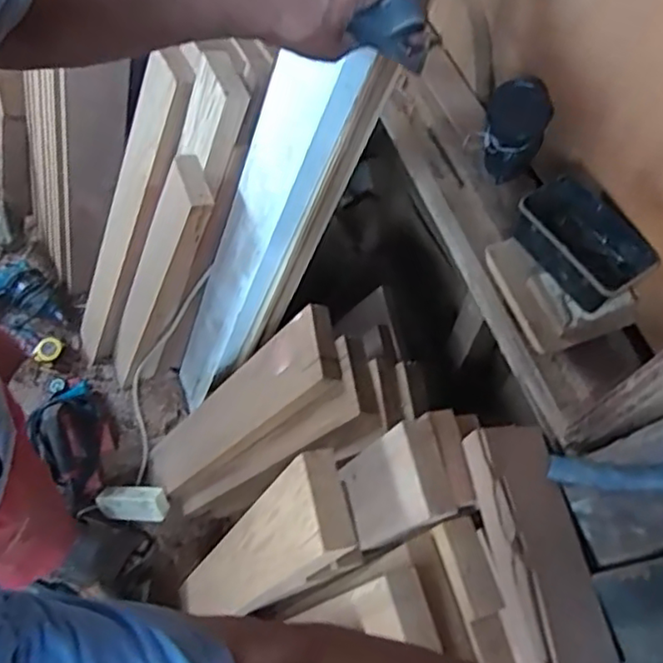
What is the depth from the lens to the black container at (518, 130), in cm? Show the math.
Edges: (537, 77), (495, 183)
Actual span across the line of sight ~ 14.1 cm
Span in the image = sqrt((537 - 495)**2 + (183 - 77)**2) = 114 px
Focal length ~ 640 px
Depth = focal length * actual span / span in the image = 640 * 14.1 / 114 = 79.2 cm
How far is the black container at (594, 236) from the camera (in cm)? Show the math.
Edges: (536, 189), (629, 288)
Actual span across the line of sight ~ 14.9 cm
Span in the image = sqrt((629 - 536)**2 + (288 - 189)**2) = 136 px
Depth = focal length * actual span / span in the image = 640 * 14.9 / 136 = 70.1 cm
